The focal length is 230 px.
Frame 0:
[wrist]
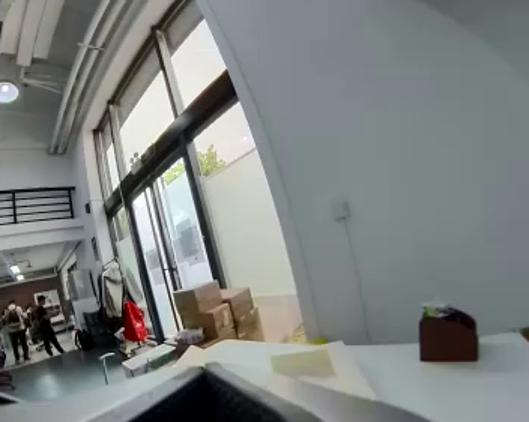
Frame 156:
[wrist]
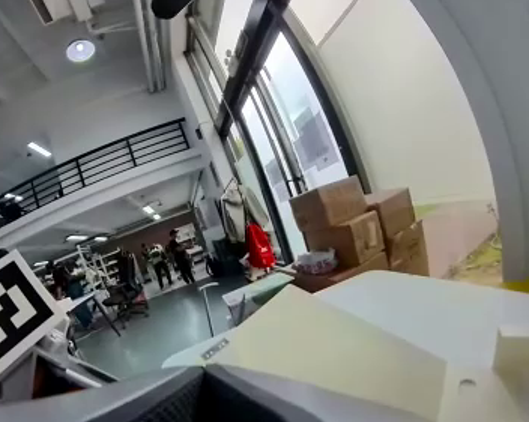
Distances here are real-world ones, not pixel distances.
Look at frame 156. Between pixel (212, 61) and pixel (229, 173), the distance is one hundred eighty-one centimetres.
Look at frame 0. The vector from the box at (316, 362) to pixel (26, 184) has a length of five hundred eighty-one centimetres.
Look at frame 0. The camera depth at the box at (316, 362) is sixty centimetres.
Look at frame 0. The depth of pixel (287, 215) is one hundred forty-one centimetres.
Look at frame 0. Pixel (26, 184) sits three hundred nineteen centimetres from the camera.
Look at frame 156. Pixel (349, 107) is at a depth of one hundred fifty-six centimetres.
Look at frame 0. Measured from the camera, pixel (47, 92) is three hundred thirty-three centimetres away.
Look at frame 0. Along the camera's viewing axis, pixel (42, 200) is three hundred forty-two centimetres out.
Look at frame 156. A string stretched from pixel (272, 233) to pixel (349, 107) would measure two hundred four centimetres.
